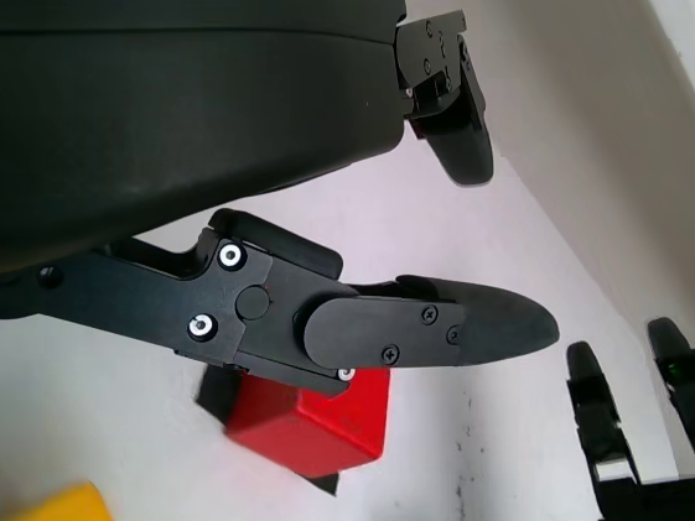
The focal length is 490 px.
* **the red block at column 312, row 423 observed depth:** 0.176 meters
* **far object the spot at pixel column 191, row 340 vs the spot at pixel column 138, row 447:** The spot at pixel column 138, row 447
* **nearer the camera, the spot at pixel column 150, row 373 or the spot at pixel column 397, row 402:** The spot at pixel column 150, row 373
